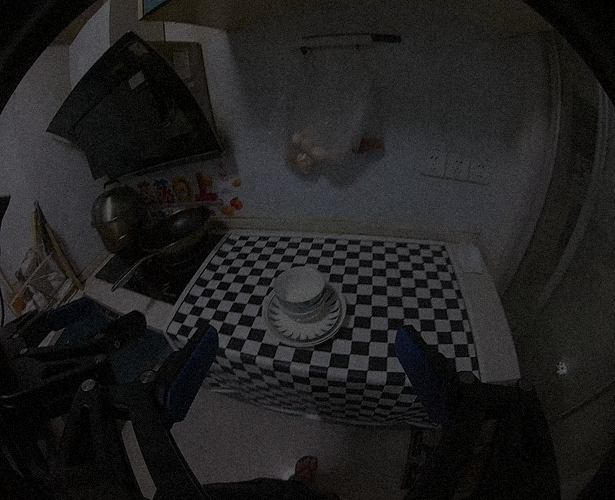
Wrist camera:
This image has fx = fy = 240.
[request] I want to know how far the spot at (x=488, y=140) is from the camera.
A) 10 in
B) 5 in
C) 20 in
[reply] C) 20 in
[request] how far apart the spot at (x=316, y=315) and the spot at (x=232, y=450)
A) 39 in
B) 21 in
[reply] A) 39 in
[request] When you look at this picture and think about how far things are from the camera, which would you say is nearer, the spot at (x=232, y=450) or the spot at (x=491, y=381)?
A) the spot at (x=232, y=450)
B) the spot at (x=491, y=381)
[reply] B) the spot at (x=491, y=381)
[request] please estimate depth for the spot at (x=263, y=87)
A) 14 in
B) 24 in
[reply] B) 24 in
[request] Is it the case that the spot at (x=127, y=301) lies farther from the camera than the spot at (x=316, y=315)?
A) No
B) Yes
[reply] B) Yes
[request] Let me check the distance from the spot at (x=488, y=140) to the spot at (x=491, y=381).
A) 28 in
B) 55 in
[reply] A) 28 in
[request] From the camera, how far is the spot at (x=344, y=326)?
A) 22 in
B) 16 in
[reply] A) 22 in
